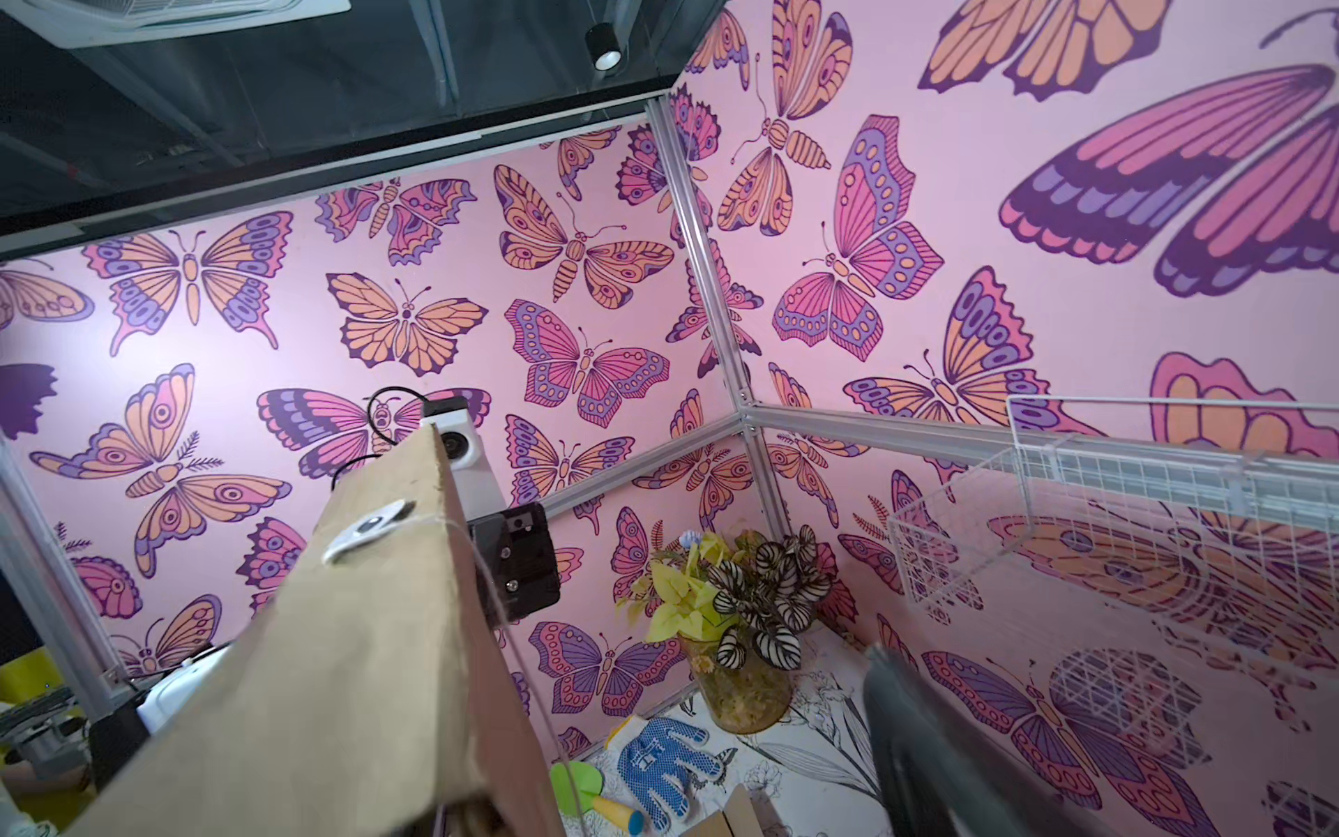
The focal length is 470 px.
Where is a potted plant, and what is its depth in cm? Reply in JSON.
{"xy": [736, 597], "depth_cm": 63.2}
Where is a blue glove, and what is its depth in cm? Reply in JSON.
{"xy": [653, 745], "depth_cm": 75.6}
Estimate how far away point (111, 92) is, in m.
2.18
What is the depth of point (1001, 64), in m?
0.36
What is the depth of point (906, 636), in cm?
70.9
